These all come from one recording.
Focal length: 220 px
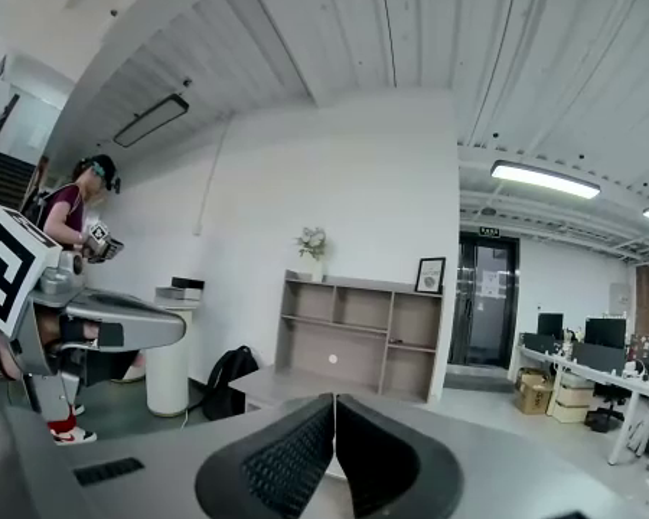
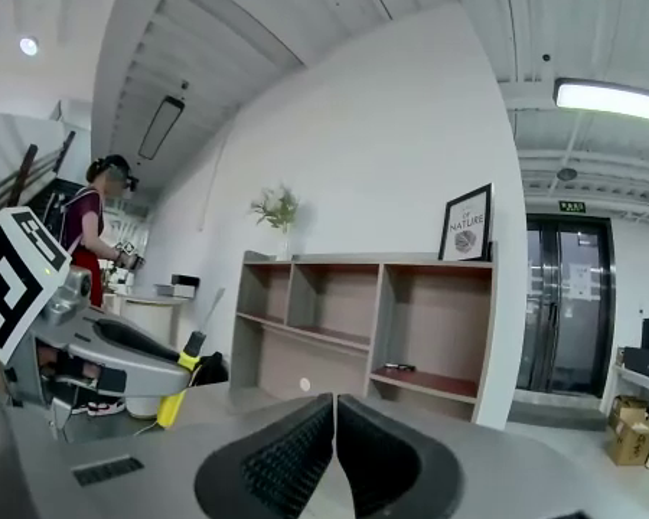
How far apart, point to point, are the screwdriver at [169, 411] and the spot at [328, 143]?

Straight line: 3.6 ft.

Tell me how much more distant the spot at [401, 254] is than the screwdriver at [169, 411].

The gap is 1.7 ft.

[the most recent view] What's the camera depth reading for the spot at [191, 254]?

The depth is 5.7 ft.

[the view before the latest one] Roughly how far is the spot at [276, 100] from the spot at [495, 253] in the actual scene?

Straight line: 13.7 ft.

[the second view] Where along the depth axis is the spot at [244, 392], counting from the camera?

It's about 2.7 ft away.

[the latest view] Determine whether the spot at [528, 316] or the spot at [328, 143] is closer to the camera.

That's the spot at [328, 143].

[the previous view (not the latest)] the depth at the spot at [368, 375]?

Maybe 3.8 ft.

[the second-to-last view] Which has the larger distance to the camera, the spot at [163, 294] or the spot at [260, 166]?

The spot at [260, 166] is deeper.

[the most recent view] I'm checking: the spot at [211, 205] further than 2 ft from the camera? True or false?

True.

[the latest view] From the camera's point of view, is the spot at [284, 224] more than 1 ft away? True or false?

True.

